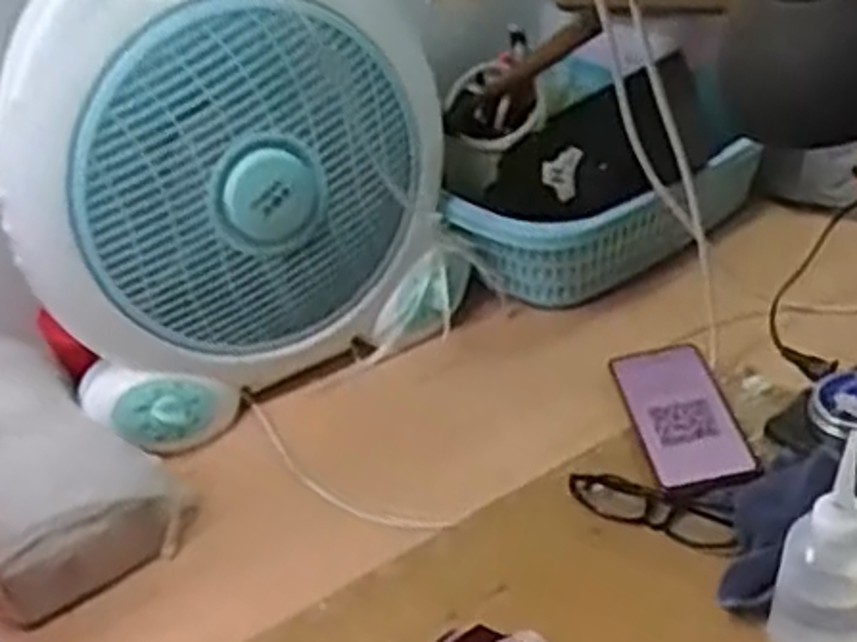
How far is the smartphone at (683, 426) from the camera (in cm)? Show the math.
Opposite edges: (654, 350), (713, 486)
Actual span across the line of sight ≈ 11.6 cm
Span in pixels = sqrt((713 - 654)^2 + (486 - 350)^2) = 148 px
Focal length ≈ 1140 px
Distance from the camera = focal length * actual span / span in pixels = 1140 * 11.6 / 148 = 89.4 cm
